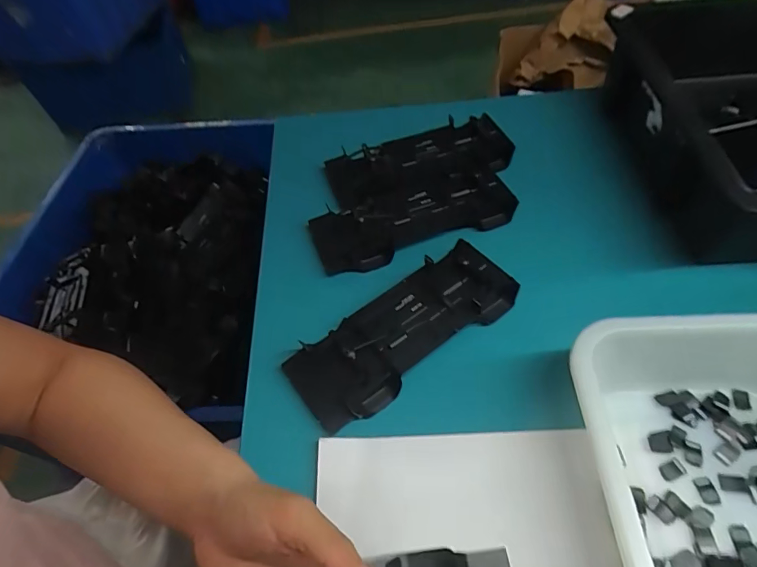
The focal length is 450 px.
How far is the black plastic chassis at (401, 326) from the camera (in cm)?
36.5
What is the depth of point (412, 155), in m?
0.467
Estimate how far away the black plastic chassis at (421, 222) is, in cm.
44.0
